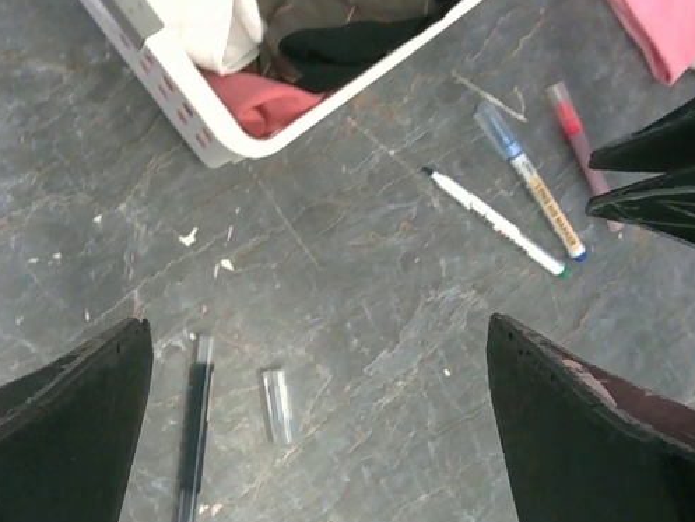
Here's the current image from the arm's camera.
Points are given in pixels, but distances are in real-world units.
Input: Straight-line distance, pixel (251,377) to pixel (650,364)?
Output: It comes to 0.327 m.
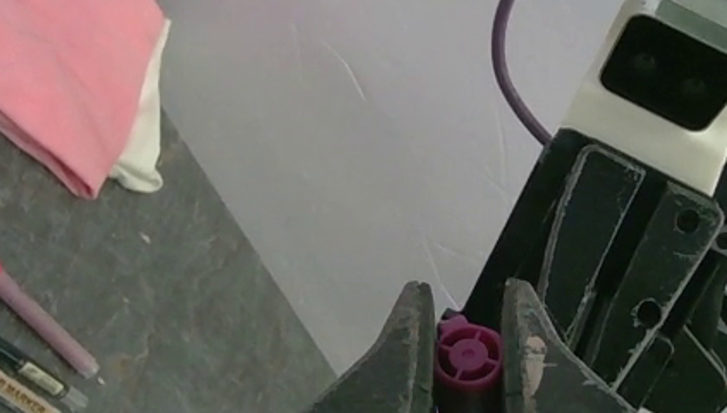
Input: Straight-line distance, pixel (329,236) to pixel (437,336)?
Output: It comes to 0.666 m.
